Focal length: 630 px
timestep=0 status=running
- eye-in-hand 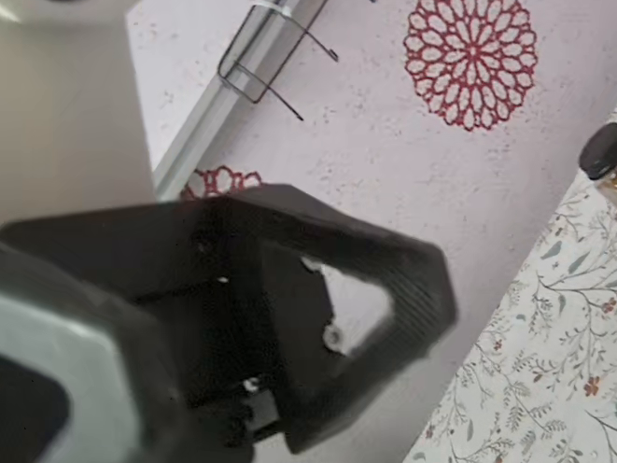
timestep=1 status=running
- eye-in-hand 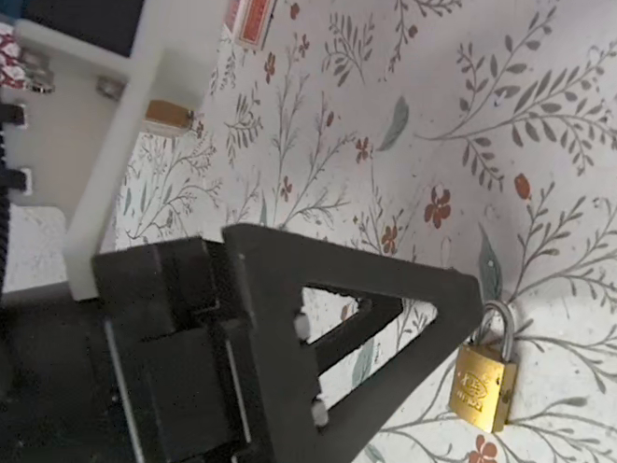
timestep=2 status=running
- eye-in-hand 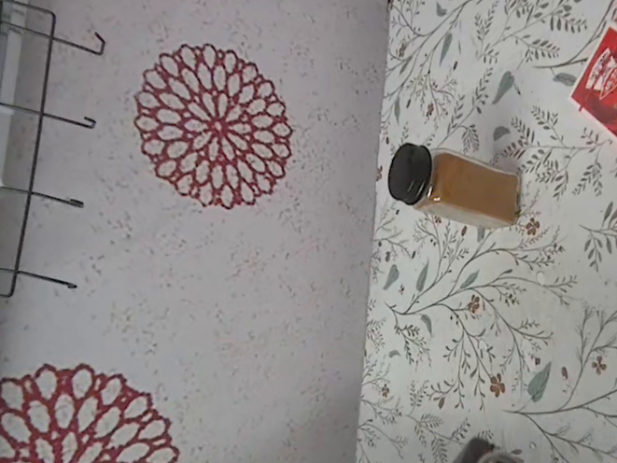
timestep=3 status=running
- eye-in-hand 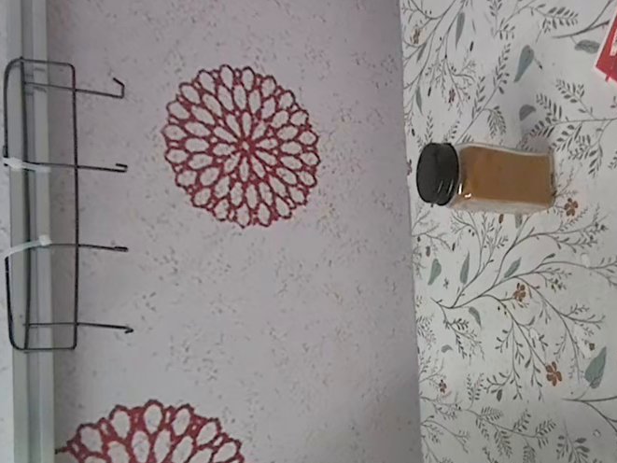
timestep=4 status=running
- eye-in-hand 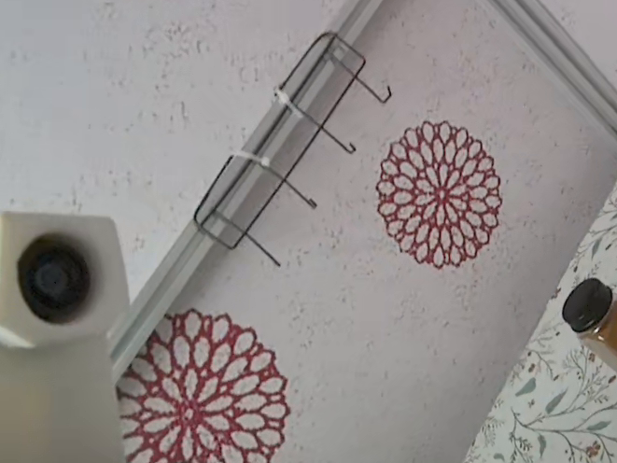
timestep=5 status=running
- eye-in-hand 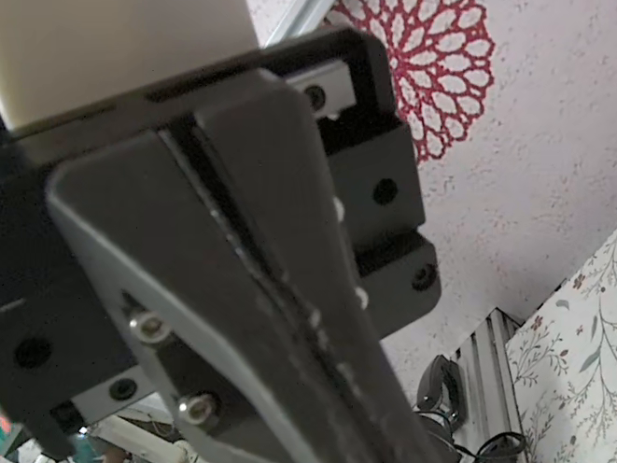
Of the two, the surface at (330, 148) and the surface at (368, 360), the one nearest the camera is the surface at (368, 360).
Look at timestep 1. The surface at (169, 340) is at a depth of 152 millimeters.
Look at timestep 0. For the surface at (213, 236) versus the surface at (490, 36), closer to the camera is the surface at (213, 236).
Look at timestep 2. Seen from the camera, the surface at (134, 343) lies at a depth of 694 millimeters.
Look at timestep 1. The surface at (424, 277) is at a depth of 181 millimeters.
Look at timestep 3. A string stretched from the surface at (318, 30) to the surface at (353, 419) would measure 442 millimeters.
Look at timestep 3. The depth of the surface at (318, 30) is 810 millimeters.
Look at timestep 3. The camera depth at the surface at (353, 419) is 739 millimeters.
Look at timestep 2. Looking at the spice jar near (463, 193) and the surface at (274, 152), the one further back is the surface at (274, 152).
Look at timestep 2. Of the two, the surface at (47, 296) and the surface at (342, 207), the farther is the surface at (342, 207).
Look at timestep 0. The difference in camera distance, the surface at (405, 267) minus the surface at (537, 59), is -638 millimeters.
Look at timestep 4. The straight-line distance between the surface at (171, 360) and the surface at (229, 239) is 135 millimeters.
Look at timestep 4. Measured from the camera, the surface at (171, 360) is 704 millimeters away.
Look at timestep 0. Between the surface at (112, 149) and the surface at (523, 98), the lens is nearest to the surface at (112, 149).
